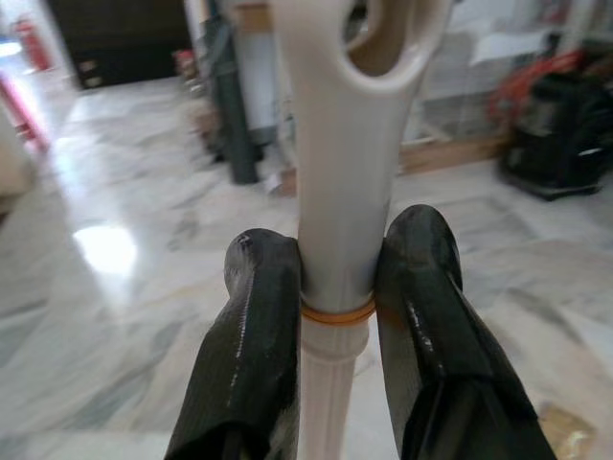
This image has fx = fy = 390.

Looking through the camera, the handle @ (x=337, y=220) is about 8.3 cm away.
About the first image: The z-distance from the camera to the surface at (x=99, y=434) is 84.9 cm.
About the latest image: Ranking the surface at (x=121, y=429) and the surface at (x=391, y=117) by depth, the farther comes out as the surface at (x=121, y=429).
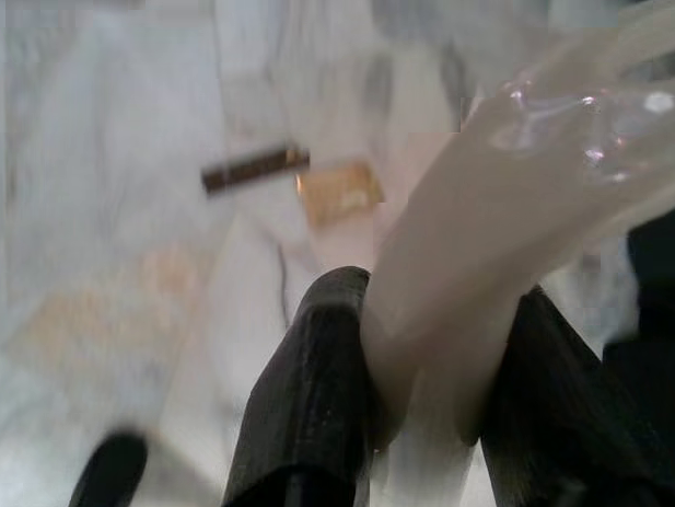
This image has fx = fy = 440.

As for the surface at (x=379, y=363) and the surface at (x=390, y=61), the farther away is the surface at (x=390, y=61).
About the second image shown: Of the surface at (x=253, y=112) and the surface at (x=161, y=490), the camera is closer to the surface at (x=161, y=490).
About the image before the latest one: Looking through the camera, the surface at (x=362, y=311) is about 10.2 cm away.
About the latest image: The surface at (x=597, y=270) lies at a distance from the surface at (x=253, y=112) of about 76.9 cm.
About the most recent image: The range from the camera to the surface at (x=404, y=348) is 6.1 cm.
